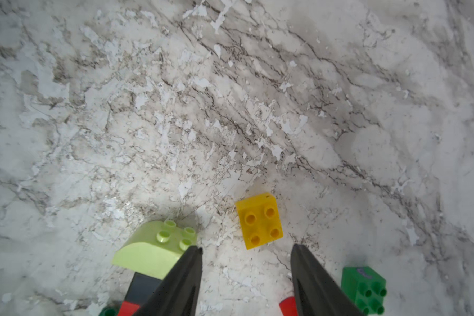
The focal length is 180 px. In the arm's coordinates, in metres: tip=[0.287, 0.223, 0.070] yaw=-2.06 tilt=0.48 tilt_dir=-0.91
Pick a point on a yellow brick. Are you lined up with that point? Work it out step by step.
Yellow brick: pixel (257, 209)
Spot straight below the gripper: (228, 216)
Offset right in the image ≈ 0.020 m
Offset up in the image ≈ 0.011 m
Image right, in the arm's axes = (cos(yaw), sin(yaw)) = (cos(-2.06), sin(-2.06)) = (-0.470, -0.883)
Image up, in the arm's axes = (-sin(yaw), cos(yaw)) = (0.883, -0.470)
Move = offset right · image right + offset up · image up = 0.020 · (-0.470, -0.883) + 0.011 · (0.883, -0.470) = (0.000, -0.023) m
Goal = tip + move = (0.287, 0.223) + (0.000, -0.023) = (0.287, 0.200) m
Distance to move = √(0.000² + (-0.023)²) = 0.023 m
Lined up (within 0.02 m)? 0.023 ≥ 0.02, so no
